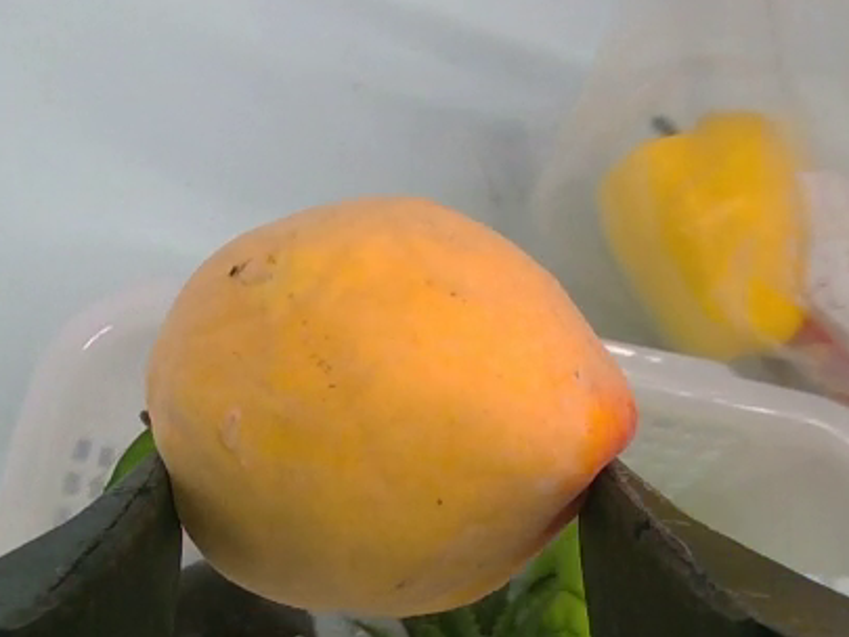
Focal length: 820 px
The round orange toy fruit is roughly 72 mm across.
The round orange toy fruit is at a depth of 116 mm.
